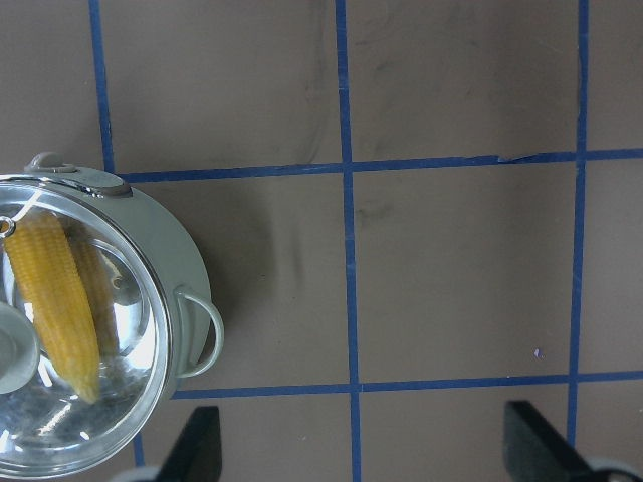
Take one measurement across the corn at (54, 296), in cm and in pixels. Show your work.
True span ≈ 16.6 cm
Opposite edges: (25, 215), (92, 401)
Span in the image = √((92 - 25)² + (401 - 215)²) = 198 px
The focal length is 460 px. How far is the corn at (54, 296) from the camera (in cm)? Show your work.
Distance from the camera = focal length · true span / span in the image = 460 · 16.6 / 198 = 38.6 cm
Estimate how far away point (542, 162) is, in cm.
46.8
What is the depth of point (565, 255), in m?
0.482
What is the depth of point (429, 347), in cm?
49.7
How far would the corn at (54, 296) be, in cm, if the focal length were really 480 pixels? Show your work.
Distance from the camera = focal length · true span / span in the image = 480 · 16.6 / 198 = 40.2 cm
